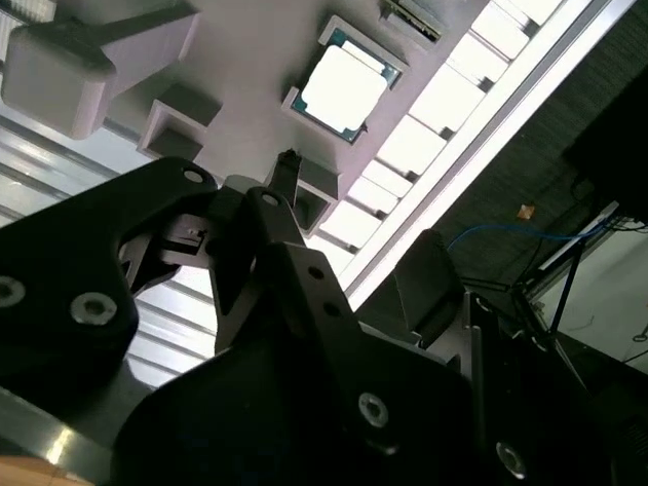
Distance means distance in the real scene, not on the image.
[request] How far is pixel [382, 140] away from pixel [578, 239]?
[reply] ~96.9 cm
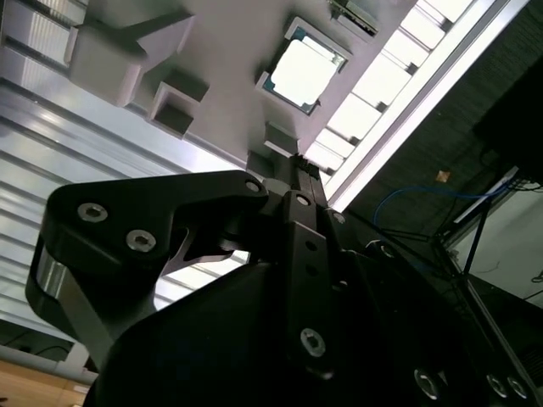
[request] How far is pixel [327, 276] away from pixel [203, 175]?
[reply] ~5.2 cm
